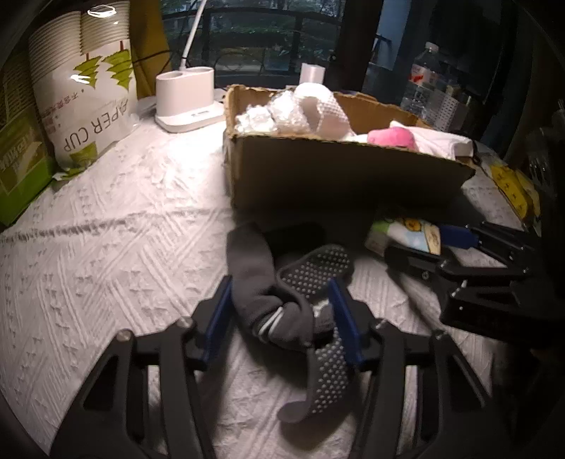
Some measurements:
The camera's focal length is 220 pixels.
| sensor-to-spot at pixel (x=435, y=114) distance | 41.0 centimeters |
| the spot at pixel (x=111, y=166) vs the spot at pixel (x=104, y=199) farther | the spot at pixel (x=111, y=166) |
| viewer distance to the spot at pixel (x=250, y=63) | 39.4 centimeters |
